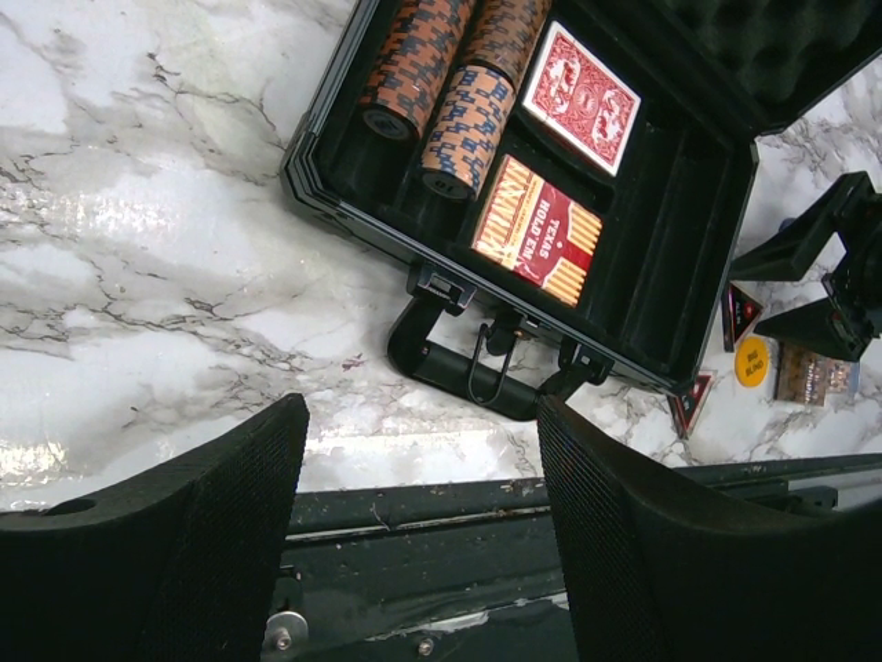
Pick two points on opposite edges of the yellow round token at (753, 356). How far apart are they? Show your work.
Real size ≈ 4.8 cm
Edges: (753, 337), (753, 386)
Size in pixels = 386 - 337 = 49 px
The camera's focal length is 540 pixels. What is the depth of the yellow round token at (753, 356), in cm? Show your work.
Depth = focal length · real size / size in pixels = 540 · 4.8 / 49 = 52.9 cm
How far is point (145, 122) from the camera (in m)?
0.261
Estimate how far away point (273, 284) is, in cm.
29.5
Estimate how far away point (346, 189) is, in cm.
27.2
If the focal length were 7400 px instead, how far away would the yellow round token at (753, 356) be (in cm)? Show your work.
Depth = focal length · real size / size in pixels = 7400 · 4.8 / 49 = 724.9 cm
